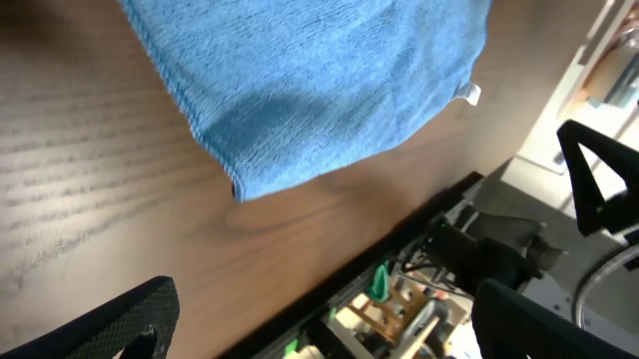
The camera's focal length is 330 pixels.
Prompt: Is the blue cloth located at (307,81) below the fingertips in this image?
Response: no

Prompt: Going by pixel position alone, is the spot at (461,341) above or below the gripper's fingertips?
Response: below

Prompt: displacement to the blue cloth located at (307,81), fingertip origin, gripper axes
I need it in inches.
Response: left by 0.3 in / up by 1.6 in / forward by 4.9 in

